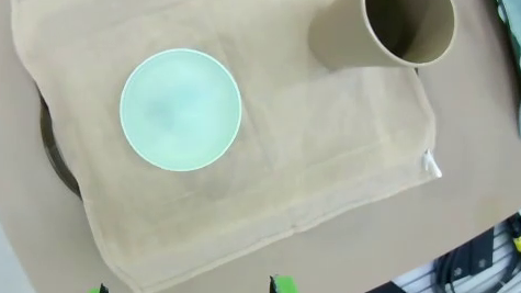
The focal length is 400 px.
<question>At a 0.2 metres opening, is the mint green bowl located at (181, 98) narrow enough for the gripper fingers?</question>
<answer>Yes</answer>
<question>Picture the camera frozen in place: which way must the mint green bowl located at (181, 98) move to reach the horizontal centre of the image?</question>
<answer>Right</answer>
